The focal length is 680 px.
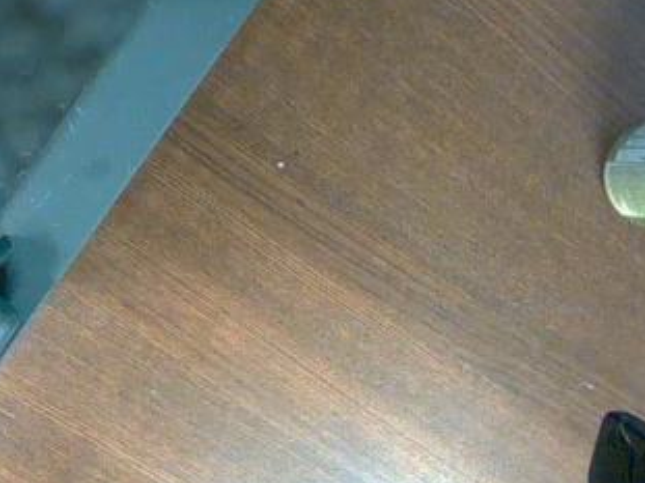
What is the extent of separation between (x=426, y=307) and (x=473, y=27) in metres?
0.174

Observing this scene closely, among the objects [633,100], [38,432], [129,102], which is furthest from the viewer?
[633,100]

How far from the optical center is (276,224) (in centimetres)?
40.9

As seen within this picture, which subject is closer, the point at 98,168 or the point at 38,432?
the point at 98,168

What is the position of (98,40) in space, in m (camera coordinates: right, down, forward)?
(-0.120, -0.108, 0.349)

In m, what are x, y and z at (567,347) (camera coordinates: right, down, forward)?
(0.155, 0.067, 0.448)

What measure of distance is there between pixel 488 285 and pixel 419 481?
13.4 centimetres

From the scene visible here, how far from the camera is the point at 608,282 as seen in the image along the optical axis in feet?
1.464

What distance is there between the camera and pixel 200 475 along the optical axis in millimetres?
422

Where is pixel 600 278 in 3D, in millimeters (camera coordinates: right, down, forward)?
(176, 23, 445)

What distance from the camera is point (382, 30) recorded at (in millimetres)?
403

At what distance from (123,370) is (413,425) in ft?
0.611

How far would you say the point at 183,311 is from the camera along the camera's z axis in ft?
1.335

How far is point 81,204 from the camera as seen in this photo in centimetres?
22.3

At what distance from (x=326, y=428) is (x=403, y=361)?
0.210ft

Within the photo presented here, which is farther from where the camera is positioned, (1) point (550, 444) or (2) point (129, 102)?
(1) point (550, 444)

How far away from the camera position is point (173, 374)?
1.349 feet

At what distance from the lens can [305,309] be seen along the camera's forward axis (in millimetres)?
418

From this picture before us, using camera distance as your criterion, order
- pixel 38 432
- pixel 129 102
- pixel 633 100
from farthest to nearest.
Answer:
pixel 633 100 > pixel 38 432 > pixel 129 102

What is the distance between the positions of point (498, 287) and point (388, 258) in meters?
0.073

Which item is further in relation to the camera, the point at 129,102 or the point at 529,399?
the point at 529,399

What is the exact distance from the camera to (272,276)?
1.353ft

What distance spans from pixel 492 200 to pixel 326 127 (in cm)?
11.3
